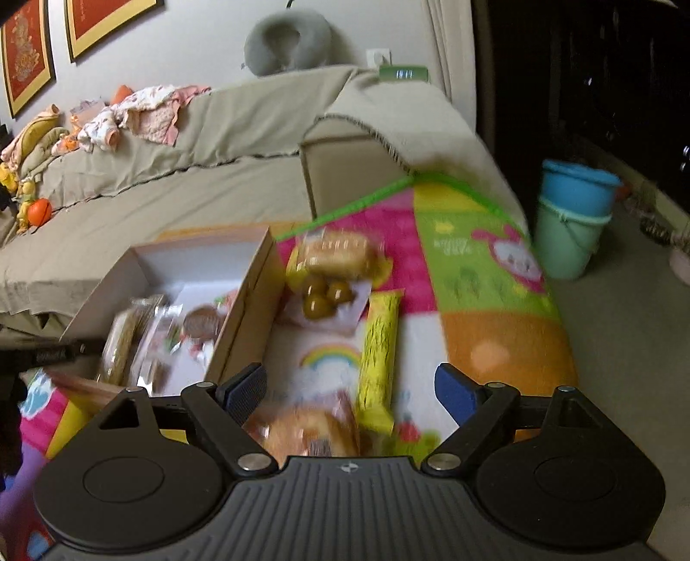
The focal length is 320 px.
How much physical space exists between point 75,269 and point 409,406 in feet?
3.051

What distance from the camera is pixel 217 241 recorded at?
0.316m

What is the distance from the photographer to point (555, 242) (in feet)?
3.212

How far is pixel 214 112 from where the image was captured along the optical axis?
36.31 inches

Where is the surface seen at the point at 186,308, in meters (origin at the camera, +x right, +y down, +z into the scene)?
(-0.183, 0.020, 0.325)

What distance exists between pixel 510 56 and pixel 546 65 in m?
0.168

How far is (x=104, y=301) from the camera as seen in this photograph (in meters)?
0.280

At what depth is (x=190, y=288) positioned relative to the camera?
1.157ft

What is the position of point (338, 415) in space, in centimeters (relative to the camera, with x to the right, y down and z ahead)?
(-0.7, 8.1, 19.6)

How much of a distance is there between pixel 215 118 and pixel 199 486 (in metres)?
1.177

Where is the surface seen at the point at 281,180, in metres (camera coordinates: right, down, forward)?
(-0.177, -0.284, 0.781)

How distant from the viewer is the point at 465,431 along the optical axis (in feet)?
0.219

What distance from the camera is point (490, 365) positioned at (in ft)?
0.779

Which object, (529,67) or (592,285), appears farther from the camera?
(592,285)

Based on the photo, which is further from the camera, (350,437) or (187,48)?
(187,48)

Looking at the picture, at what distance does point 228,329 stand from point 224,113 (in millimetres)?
1013

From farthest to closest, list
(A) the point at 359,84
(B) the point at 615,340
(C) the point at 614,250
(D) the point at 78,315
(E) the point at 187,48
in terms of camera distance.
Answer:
(C) the point at 614,250 → (E) the point at 187,48 → (B) the point at 615,340 → (A) the point at 359,84 → (D) the point at 78,315

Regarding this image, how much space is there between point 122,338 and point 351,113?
1.355 feet

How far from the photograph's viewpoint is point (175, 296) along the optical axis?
13.55 inches

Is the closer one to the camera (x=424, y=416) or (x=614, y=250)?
(x=424, y=416)

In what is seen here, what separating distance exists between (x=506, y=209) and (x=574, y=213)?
699mm

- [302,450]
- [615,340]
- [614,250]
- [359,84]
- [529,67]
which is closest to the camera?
[302,450]

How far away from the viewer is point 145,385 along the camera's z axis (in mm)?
243
